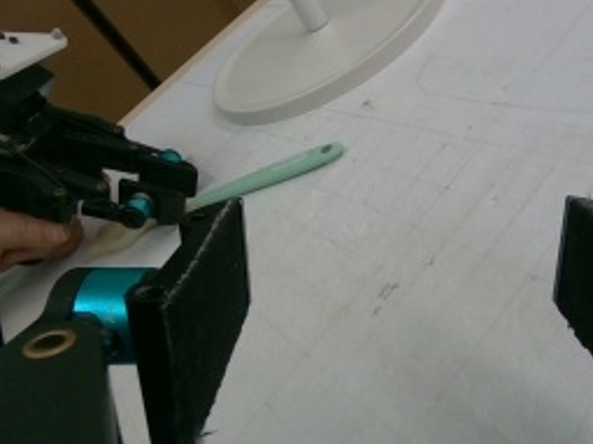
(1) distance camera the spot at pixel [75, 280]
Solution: 8.4 cm
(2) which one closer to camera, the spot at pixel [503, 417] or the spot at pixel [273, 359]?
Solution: the spot at pixel [503, 417]
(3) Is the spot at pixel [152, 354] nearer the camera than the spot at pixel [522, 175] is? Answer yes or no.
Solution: yes
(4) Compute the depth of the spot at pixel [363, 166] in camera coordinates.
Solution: 26.7 cm
